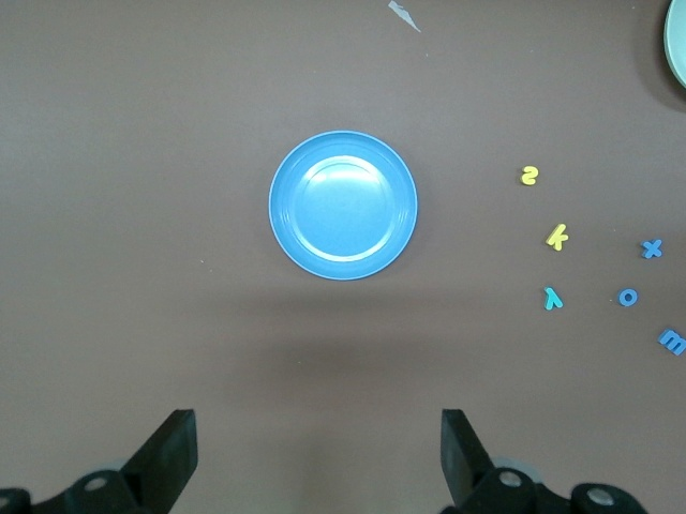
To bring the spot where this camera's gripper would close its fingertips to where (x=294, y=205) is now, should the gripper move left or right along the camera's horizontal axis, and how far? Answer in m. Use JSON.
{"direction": "left", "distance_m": 0.060}

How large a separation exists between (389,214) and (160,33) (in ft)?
1.27

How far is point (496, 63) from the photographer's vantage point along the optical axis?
54.3cm

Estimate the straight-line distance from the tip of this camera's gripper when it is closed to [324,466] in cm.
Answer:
53.4

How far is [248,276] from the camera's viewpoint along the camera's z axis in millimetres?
591

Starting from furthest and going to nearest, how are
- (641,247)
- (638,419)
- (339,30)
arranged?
(638,419) → (641,247) → (339,30)

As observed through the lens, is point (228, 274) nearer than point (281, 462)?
Yes

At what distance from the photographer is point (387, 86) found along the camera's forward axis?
54.9 cm

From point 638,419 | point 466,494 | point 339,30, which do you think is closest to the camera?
point 466,494

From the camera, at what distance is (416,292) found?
0.59 metres

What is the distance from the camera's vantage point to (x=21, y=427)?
633 millimetres

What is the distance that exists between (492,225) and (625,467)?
42.9 cm

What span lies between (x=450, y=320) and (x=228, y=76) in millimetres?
454

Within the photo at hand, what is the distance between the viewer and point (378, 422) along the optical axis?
622 mm

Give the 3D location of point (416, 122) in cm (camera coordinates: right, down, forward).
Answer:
(9.4, -18.7, 55.6)

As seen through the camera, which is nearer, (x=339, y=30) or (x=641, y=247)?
(x=339, y=30)

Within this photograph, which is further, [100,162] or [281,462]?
[281,462]

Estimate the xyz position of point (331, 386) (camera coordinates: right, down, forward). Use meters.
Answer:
(-0.022, 0.184, 0.614)

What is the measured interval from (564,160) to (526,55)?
0.15m

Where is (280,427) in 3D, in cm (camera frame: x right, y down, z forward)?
(-10.0, 25.1, 62.6)

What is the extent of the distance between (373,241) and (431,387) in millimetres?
234

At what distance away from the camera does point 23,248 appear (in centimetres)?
59.0

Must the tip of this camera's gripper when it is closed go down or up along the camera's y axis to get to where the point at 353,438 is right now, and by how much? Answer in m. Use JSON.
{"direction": "down", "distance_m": 0.205}

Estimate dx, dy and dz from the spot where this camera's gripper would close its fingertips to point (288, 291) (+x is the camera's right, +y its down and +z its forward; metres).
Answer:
(-0.072, -0.019, 0.429)

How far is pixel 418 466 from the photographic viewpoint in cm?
63.2

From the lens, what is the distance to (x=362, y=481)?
2.090 feet

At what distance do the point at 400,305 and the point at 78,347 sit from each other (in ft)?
1.57
